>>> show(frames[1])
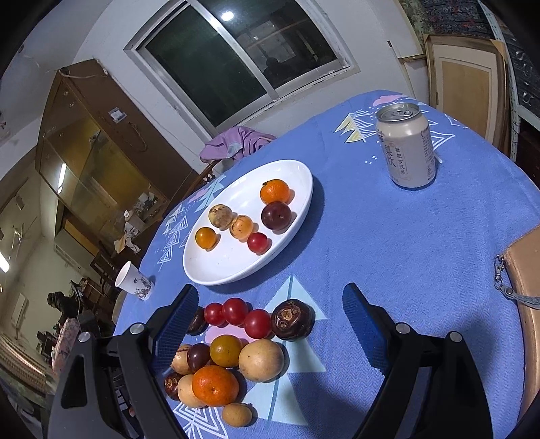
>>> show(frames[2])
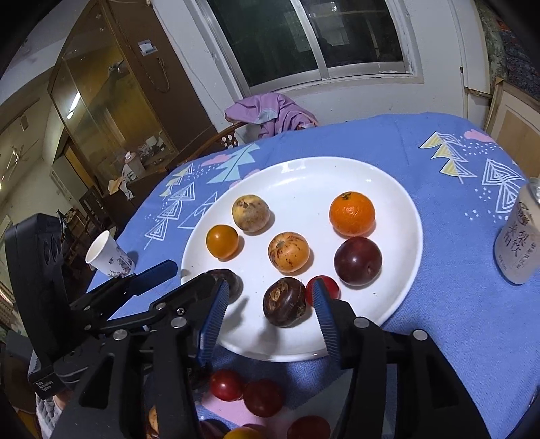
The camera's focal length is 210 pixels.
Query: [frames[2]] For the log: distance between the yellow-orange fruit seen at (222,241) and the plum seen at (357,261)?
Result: 14.4 cm
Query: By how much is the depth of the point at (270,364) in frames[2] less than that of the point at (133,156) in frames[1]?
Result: 87.0 cm
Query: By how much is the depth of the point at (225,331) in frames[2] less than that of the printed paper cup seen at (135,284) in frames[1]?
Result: 23.2 cm
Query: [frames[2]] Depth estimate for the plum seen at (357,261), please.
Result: 14.8 cm
